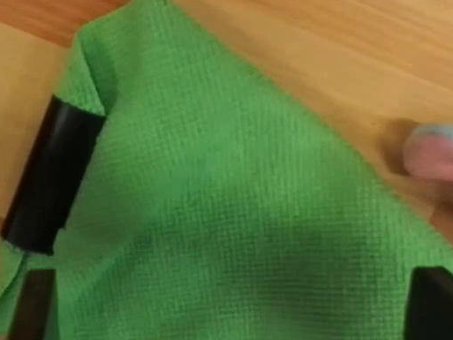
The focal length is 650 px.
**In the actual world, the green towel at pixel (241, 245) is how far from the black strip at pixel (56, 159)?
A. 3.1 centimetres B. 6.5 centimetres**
B. 6.5 centimetres

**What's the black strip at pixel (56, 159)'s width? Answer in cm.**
1.9 centimetres.

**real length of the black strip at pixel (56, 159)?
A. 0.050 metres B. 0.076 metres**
A. 0.050 metres

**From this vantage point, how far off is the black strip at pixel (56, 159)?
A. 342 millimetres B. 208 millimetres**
B. 208 millimetres

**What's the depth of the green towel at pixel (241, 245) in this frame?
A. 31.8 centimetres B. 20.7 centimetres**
B. 20.7 centimetres

